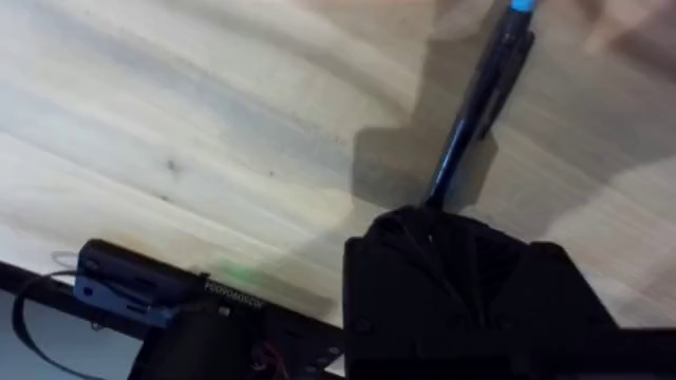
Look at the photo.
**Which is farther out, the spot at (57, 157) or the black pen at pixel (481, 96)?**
the spot at (57, 157)

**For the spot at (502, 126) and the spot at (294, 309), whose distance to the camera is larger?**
the spot at (294, 309)

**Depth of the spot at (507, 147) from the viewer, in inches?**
7.1 inches

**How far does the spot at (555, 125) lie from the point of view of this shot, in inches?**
6.8 inches

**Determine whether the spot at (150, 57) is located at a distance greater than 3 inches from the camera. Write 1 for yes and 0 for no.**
1

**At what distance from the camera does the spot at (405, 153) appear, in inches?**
7.4 inches

